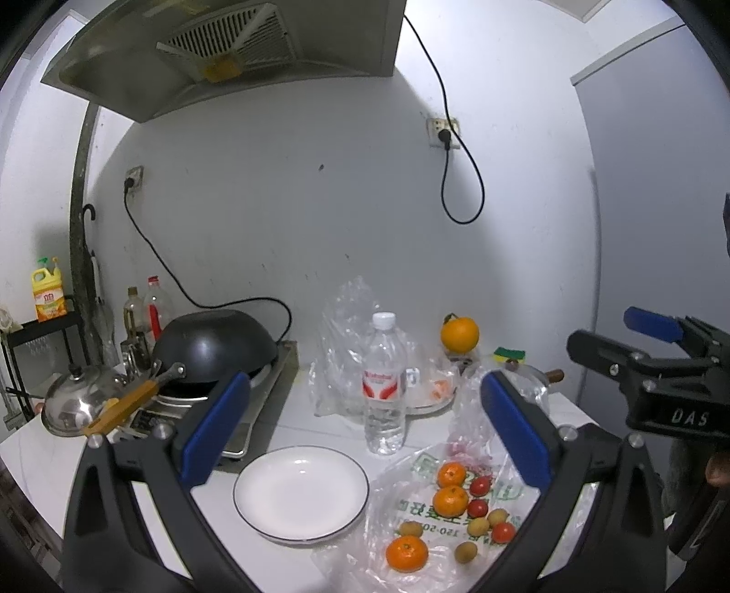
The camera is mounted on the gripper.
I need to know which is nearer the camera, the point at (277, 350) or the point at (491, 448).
The point at (491, 448) is closer to the camera.
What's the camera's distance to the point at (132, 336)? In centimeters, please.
63.9 cm.
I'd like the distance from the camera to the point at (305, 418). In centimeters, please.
Roughly 50.8 cm.
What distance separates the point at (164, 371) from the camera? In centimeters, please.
Its depth is about 42.2 cm.
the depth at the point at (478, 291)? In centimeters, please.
Its depth is about 72.5 cm.
